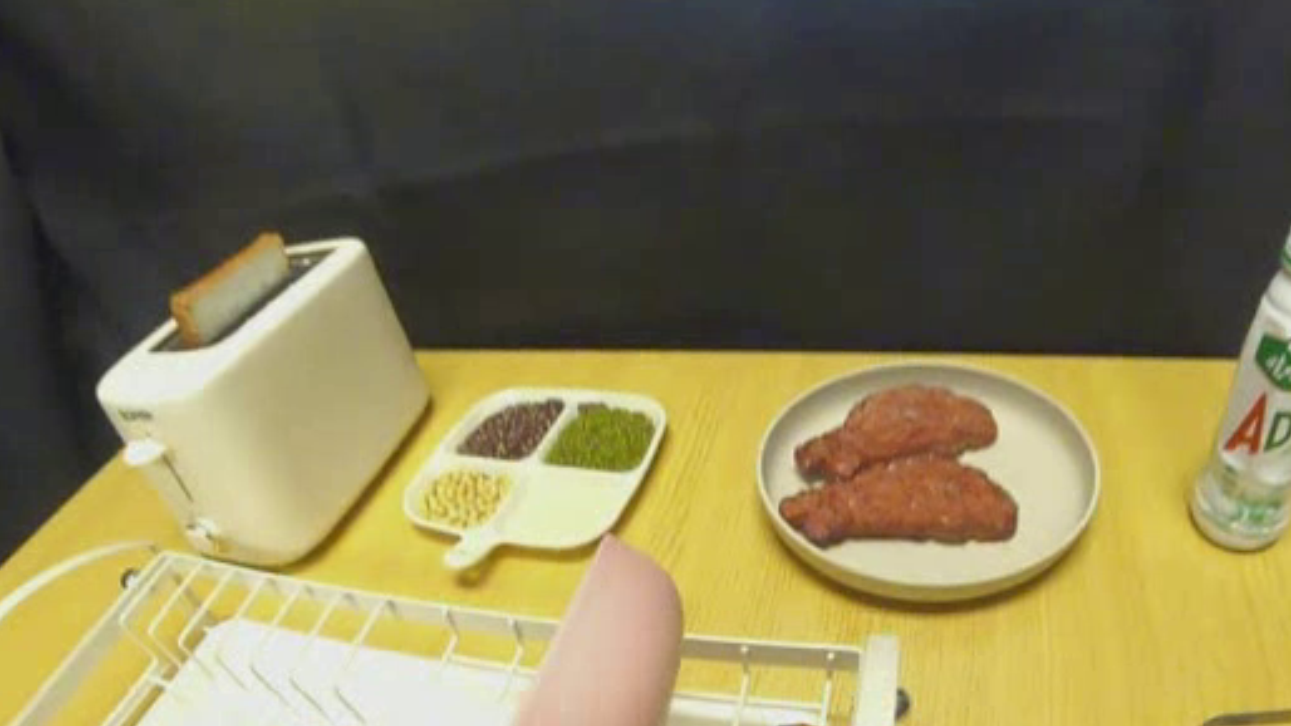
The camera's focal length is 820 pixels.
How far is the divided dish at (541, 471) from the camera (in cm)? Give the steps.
Physical span ≈ 18.0 cm
Edge pixels: (402, 495), (659, 449)
Span in pixels = √((659 - 402)² + (495 - 449)²) = 261 px
Distance from the camera = focal length × physical span / span in pixels = 820 × 18.0 / 261 = 56.6 cm
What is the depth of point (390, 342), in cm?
62.1
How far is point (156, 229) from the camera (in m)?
0.81
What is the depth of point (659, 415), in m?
0.58
